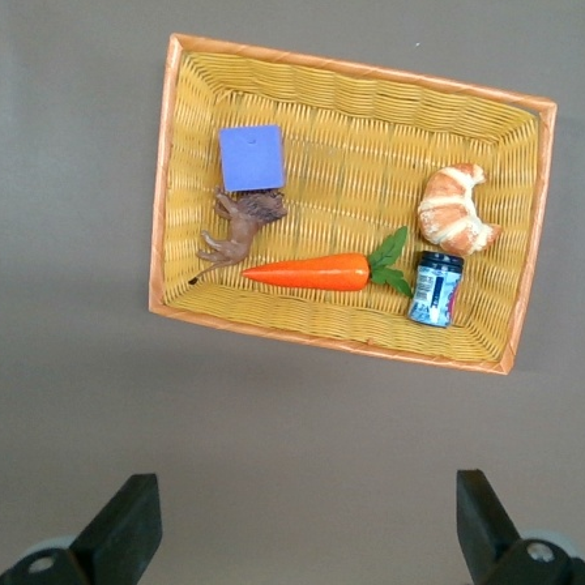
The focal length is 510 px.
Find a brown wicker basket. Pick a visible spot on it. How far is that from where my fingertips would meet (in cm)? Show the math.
Where the fingertips would meet: at (310, 478), depth ≈ 16.4 cm
Brown wicker basket: at (368, 129), depth ≈ 56.3 cm
Ahead = object depth − fingertip depth = 56.3 − 16.4 = 39.9 cm
Right of the fingertips ≈ 3.8 cm
Down from the fingertips ≈ -24.3 cm
Total distance = √(ahead² + right² + down²) = √(39.9² + 3.8² + (-24.3)²) = 46.9 cm
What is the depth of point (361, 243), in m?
0.58
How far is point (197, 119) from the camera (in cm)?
54.0
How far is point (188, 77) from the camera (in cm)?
51.0
